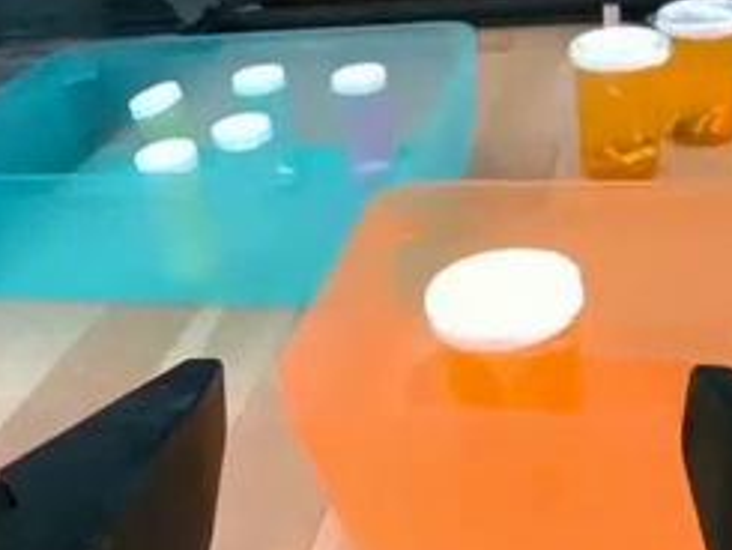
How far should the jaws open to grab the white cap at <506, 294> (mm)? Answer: 46 millimetres
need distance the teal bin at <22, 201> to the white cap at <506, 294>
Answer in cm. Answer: Straight line: 23.9 centimetres.
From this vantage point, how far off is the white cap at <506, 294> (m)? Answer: Its depth is about 0.291 metres.
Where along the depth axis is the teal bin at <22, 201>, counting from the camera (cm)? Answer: 42.5 centimetres, roughly.
